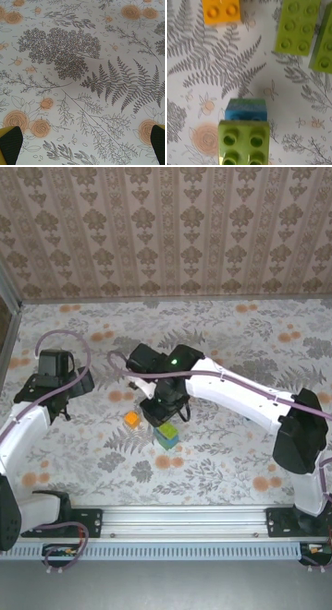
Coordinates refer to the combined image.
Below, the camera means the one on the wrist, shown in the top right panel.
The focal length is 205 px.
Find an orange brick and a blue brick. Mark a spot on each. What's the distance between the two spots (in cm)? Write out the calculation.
Orange brick: pixel (220, 2), depth ≈ 17.0 cm
Blue brick: pixel (246, 111), depth ≈ 14.4 cm
Difference across the image ≈ 9.2 cm
Depth difference = 17.0 - 14.4 = 2.6 cm
Total distance = sqrt(difference across the image^2 + depth difference^2) = sqrt(9.2^2 + 2.6^2) = 9.6 cm
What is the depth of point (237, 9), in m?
0.170
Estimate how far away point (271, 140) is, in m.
0.234
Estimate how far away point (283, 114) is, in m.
0.225
